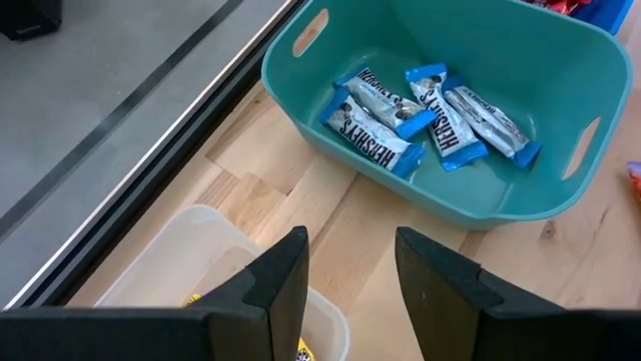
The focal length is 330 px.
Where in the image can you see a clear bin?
(190,250)

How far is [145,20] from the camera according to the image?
1631 mm

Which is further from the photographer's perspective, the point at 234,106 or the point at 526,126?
the point at 234,106

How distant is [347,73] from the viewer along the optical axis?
0.973ft

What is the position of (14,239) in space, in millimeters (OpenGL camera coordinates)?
(-1171, -210, -1218)

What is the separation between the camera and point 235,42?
150.0 centimetres

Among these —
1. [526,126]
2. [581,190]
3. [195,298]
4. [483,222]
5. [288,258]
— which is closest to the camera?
[288,258]

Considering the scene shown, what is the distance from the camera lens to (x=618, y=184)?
238 mm

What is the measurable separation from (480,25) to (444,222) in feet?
0.483

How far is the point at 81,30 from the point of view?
1.649 metres

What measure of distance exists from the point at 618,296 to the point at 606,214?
5.7cm

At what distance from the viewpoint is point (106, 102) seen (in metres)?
1.443

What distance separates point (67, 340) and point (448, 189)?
0.245 metres

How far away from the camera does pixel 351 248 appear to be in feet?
0.793

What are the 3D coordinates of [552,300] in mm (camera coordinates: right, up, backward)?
(152, -78, -214)

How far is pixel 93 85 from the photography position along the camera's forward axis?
4.890 ft

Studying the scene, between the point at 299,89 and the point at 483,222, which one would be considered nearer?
the point at 483,222

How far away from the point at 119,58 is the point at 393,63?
5.570 feet
